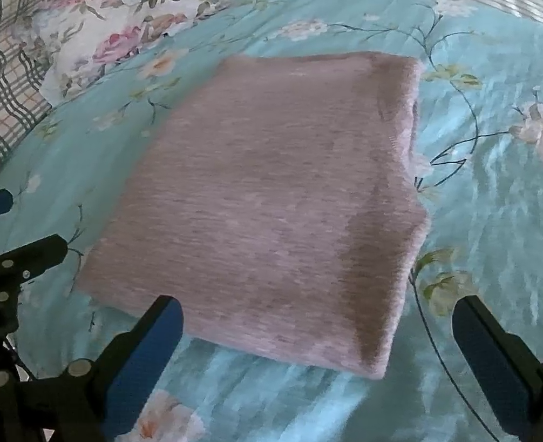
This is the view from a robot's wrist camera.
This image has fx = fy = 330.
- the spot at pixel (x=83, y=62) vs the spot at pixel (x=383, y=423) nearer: the spot at pixel (x=383, y=423)
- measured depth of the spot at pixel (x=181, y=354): 19.5 centimetres
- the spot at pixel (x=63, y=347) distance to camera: 21.0 centimetres
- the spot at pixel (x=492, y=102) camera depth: 28.9 centimetres
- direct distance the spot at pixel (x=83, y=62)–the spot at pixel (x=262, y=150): 49.7 centimetres
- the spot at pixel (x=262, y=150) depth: 23.7 centimetres
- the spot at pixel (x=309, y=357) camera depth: 16.2 centimetres
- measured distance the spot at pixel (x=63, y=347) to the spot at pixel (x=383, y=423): 23.2 centimetres
